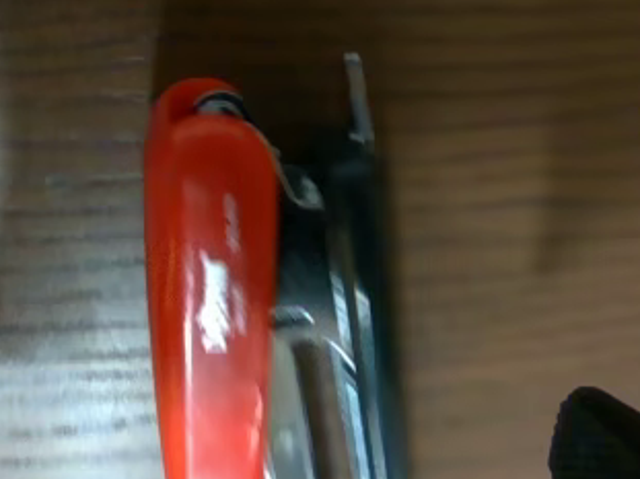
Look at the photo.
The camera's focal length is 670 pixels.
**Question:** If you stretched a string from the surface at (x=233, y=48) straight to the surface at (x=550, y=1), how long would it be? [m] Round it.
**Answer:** 0.05 metres

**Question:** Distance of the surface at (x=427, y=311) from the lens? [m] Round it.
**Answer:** 0.12 metres

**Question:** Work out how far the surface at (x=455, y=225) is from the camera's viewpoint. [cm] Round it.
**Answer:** 11 centimetres

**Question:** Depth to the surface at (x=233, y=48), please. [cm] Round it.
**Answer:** 9 centimetres

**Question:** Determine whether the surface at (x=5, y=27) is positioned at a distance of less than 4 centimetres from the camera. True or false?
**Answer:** false

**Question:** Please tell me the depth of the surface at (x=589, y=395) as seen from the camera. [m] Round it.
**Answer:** 0.10 metres

